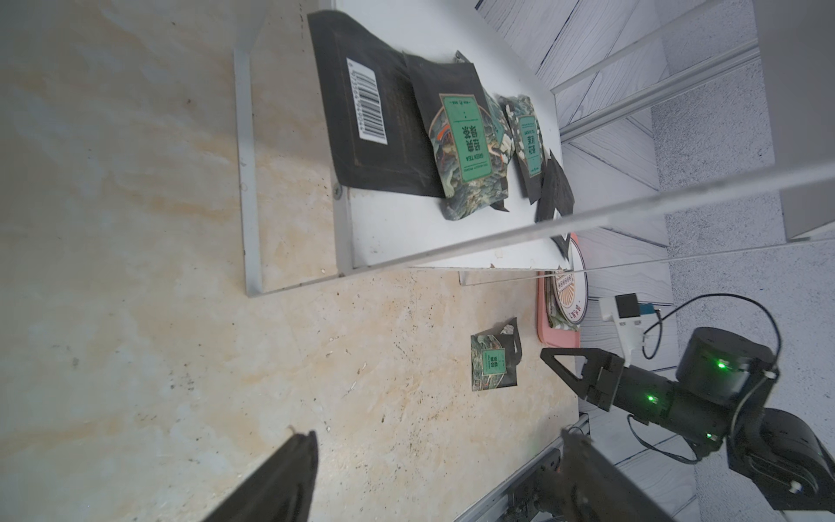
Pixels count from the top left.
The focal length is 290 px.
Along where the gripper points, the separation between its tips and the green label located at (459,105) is 147 millimeters.
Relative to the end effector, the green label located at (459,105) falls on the right.
